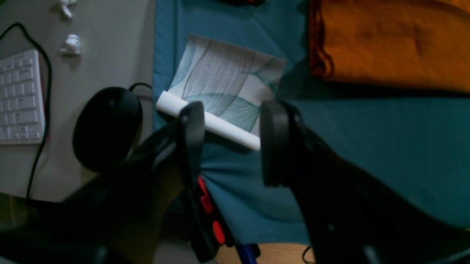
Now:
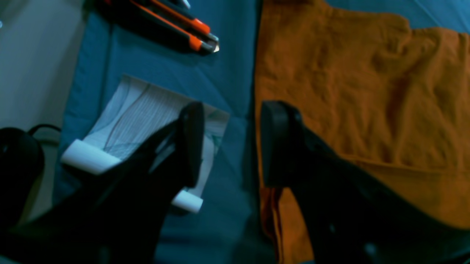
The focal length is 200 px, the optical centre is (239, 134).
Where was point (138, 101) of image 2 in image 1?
[203, 57]
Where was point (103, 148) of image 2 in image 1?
[181, 98]
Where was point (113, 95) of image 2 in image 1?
[183, 54]
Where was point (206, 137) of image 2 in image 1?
[263, 85]
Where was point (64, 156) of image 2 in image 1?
[157, 104]
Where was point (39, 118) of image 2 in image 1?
[134, 77]
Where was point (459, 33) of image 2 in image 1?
out of view
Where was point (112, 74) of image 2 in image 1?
[181, 35]
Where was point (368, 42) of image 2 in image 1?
out of view
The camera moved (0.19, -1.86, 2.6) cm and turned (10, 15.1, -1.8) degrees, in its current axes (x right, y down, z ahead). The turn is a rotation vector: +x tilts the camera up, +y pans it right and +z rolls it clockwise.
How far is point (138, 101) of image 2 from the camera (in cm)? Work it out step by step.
Same point in image 1: (203, 57)
Lens distortion: small
Corrected for the turn = (203, 57) rotated by (-10, -15.1, 1.8) degrees = (150, 88)
Parallax in y = 88 − 101 = -13 px
Pixels from centre = 88 − 134 = -46 px
Depth = (focal length × move down − pixels from centre × move ahead) ÷ parallax = (200 × (-1.86) − (-46) × 2.6) ÷ (-13) = (-372 − (-119.6)) ÷ (-13) = -252.4 ÷ (-13) = 19.4 cm
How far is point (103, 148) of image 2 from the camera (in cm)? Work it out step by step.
Same point in image 1: (181, 98)
Lens distortion: small
Corrected for the turn = (181, 98) rotated by (-10, -15.1, 1.8) degrees = (120, 128)
Parallax in y = 128 − 148 = -20 px
Pixels from centre = 128 − 134 = -6 px
Depth = (focal length × move down − pixels from centre × move ahead) ÷ parallax = (200 × (-1.86) − (-6) × 2.6) ÷ (-20) = (-372 − (-15.6)) ÷ (-20) = -356.4 ÷ (-20) = 17.8 cm
